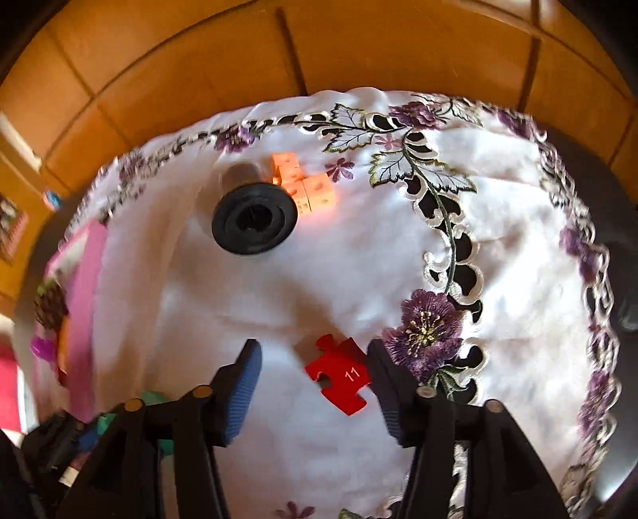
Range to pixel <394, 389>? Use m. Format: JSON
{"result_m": 0.079}

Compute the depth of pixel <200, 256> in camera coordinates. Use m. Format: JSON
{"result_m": 0.186}

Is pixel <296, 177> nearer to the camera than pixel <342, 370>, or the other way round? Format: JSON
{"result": "pixel <342, 370>"}

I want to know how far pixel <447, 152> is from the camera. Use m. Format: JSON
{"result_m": 0.184}

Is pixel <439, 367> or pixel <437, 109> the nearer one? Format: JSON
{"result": "pixel <439, 367>"}

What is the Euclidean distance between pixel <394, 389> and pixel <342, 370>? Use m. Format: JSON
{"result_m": 0.048}

